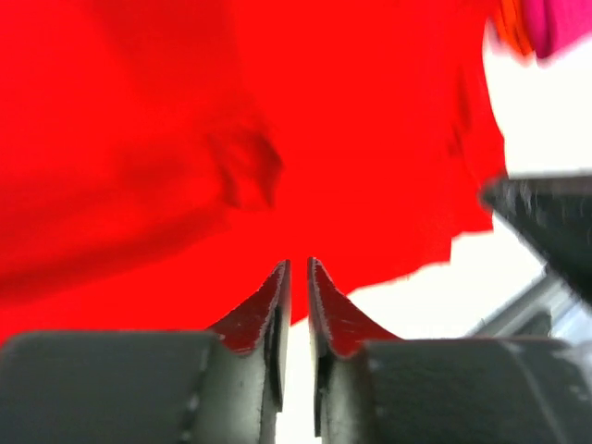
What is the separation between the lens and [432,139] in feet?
0.964

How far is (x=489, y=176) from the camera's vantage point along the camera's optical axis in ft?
1.119

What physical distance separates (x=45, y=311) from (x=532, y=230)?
253 millimetres

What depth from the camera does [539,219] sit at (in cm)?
19.0

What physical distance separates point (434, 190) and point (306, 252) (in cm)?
13.2

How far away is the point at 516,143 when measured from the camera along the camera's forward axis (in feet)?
1.210

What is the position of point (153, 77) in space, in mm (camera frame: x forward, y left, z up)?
(179, 74, 73)

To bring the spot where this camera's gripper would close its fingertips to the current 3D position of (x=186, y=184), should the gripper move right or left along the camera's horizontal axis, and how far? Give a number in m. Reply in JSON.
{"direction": "left", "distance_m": 0.061}

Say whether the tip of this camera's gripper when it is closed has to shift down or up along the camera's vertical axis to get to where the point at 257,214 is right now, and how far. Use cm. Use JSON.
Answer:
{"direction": "up", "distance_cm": 2.4}

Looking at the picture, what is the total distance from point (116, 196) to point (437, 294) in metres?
0.293

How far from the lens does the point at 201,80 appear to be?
0.190 metres

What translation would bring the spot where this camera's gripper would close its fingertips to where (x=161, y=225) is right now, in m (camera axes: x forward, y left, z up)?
(0.046, 0.074, 0.018)

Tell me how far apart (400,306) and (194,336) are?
313 mm

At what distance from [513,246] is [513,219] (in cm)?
24.4

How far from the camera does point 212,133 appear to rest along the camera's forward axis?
0.655ft

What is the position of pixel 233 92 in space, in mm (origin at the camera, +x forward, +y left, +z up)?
(200, 37, 73)

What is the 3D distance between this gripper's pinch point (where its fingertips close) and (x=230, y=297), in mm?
93

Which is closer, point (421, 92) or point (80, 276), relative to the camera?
point (80, 276)

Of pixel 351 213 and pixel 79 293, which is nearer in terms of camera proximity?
pixel 79 293

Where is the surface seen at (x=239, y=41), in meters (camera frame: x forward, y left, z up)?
(0.195, 0.034, 0.099)

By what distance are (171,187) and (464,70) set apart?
0.253m

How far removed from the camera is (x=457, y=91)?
0.972 feet

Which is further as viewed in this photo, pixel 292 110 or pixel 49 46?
pixel 292 110

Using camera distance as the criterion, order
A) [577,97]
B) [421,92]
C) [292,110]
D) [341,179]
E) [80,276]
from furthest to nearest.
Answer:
[577,97] > [421,92] > [341,179] > [292,110] > [80,276]

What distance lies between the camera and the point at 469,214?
339 mm

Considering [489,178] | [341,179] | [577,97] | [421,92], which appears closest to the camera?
[341,179]

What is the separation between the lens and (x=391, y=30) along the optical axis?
0.247 m
